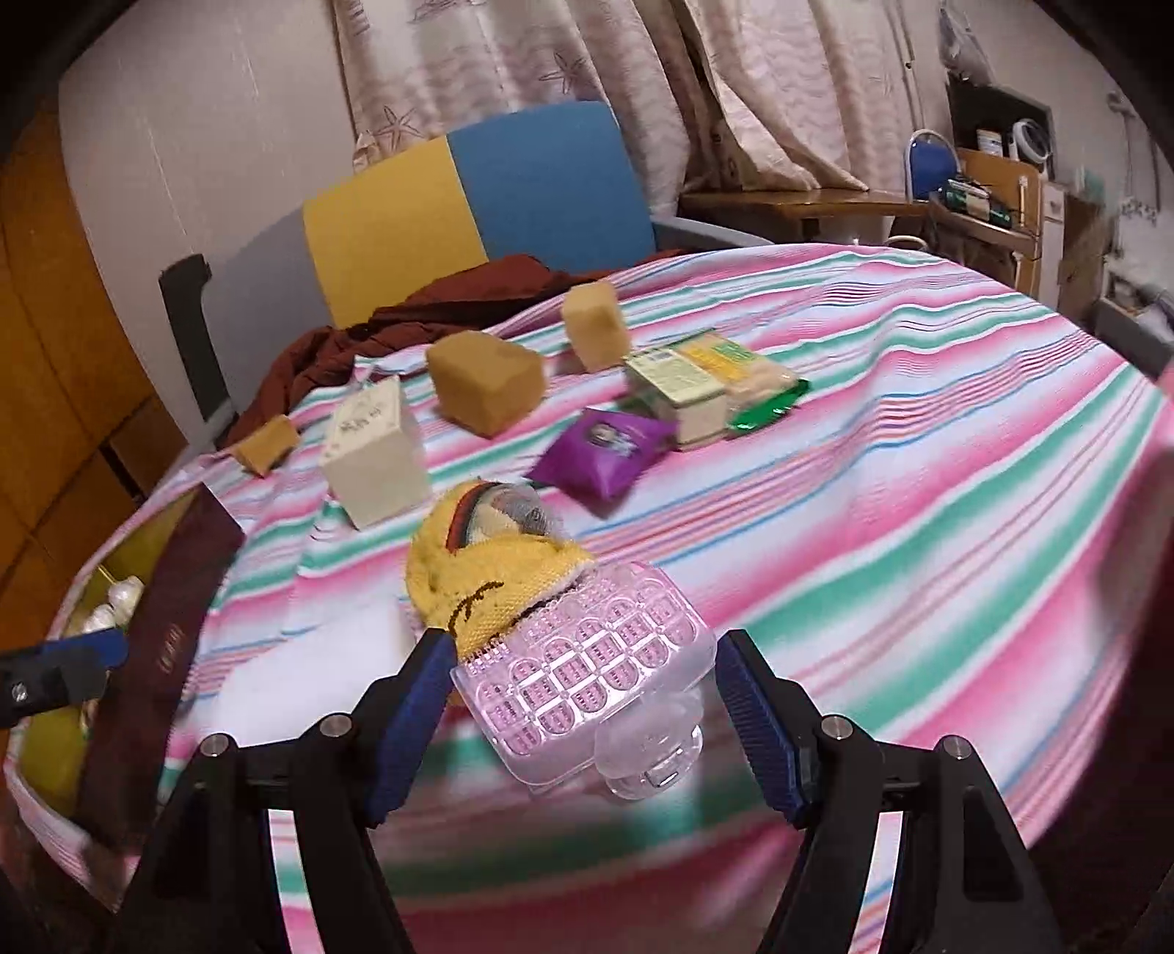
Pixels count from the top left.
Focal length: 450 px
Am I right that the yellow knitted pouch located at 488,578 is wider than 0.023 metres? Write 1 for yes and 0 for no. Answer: 1
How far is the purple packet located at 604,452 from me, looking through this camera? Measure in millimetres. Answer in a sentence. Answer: The estimated depth of the purple packet located at 604,452 from the camera is 201 millimetres.
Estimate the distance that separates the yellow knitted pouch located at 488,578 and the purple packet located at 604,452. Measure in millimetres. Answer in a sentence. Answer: Measured point to point, the yellow knitted pouch located at 488,578 and the purple packet located at 604,452 are 94 millimetres apart.
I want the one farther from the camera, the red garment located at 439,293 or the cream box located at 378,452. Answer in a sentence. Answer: Checking the red garment located at 439,293 against the cream box located at 378,452, the farther from the camera turns out to be the red garment.
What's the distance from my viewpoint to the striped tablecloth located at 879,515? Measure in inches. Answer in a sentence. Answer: The range from the camera to the striped tablecloth located at 879,515 is 6.2 inches.
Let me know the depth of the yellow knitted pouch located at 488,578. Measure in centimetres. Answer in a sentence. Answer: From the lens, the yellow knitted pouch located at 488,578 is about 12.7 centimetres away.
